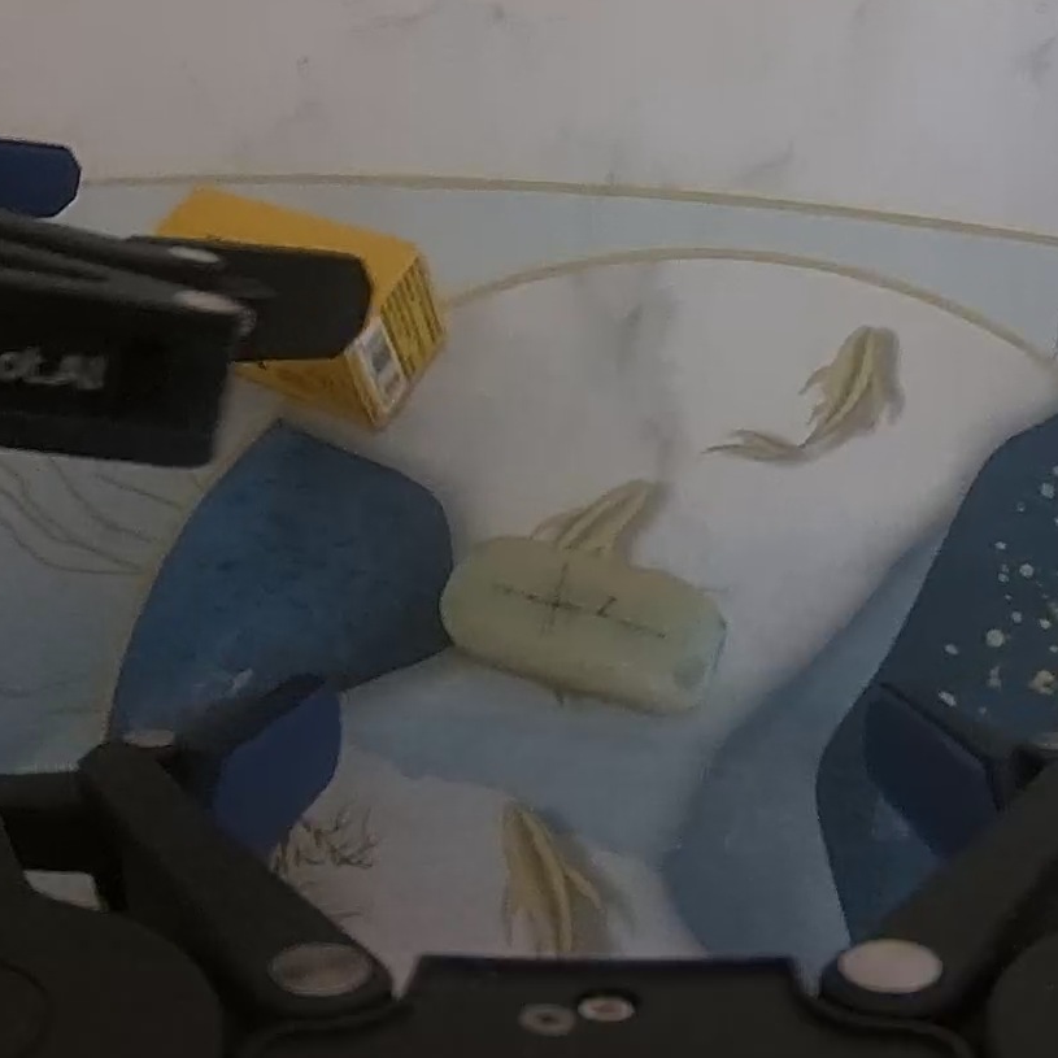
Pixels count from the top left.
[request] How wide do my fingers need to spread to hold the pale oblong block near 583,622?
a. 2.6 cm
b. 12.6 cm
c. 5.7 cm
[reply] a
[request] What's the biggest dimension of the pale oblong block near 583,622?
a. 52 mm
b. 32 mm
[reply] a
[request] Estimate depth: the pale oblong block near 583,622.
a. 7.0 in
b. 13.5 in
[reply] a
